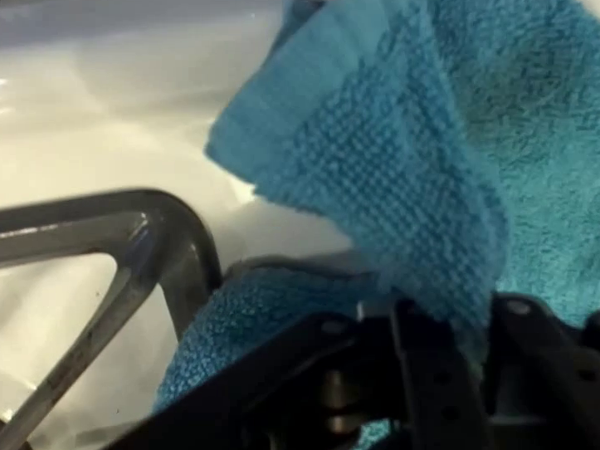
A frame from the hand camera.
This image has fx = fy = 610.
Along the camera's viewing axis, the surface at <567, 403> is 3.6 inches out.
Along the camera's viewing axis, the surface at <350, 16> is 5.6 inches out.
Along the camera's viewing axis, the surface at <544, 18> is 5.9 inches out.
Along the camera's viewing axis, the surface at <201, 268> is 8.0 inches out.
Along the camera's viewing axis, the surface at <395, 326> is 4.8 inches out.
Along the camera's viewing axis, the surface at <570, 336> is 4.8 inches out.
